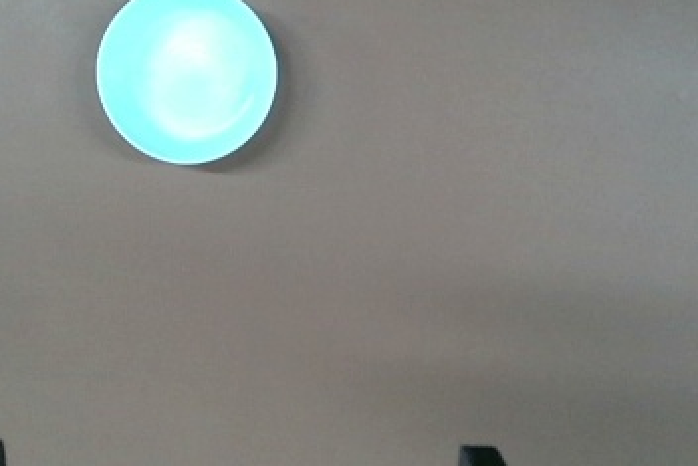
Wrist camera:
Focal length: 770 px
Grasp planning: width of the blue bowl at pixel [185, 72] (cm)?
Probably around 12.4 cm.
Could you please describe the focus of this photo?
Slightly soft and grainy
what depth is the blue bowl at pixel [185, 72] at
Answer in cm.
54.3 cm from the camera.
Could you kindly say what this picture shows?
A round, light blue bowl sits near the top left of a plain greyish-brown surface, with small dark parts, probably the gripper's, at the bottom edge.
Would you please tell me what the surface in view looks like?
A plain, greyish-brown flat surface
